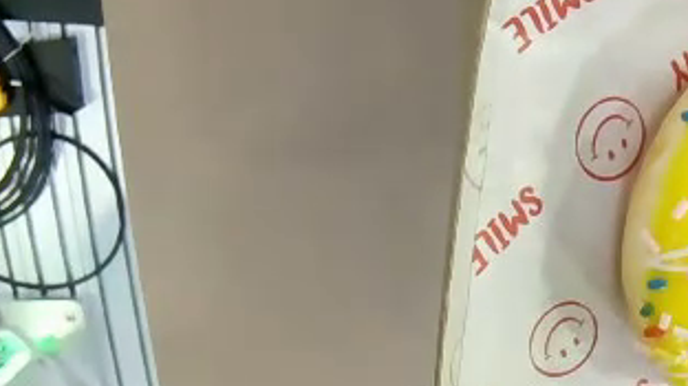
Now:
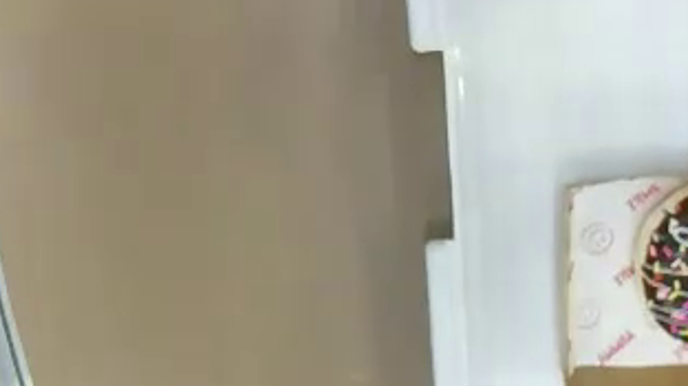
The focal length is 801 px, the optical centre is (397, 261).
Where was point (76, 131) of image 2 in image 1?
[236, 289]
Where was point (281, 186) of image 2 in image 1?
[410, 346]
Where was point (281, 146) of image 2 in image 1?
[414, 316]
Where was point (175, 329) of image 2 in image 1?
out of view
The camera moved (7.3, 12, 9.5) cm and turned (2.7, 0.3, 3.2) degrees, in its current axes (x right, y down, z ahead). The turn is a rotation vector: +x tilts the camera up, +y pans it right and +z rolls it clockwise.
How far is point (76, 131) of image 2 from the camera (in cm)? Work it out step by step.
Match in image 1: (236, 289)
Lens distortion: too large to triangulate
Depth by eye ≈ 41.7 cm
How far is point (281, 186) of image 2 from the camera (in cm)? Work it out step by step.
Match in image 1: (410, 346)
Lens distortion: small
With the camera's turn undone = (410, 346) rotated by (-2.7, -0.3, -3.2) degrees = (412, 384)
Disparity in y = 384 - 186 = 198 px
Pixels from centre = 384 - 261 = 123 px
Depth = (focal length · move down - pixels from centre · move ahead) / disparity = (801 · 12 - 123 · 9.5) / 198 = (9612 - 1168.5) / 198 = 8443.5 / 198 = 42.6 cm
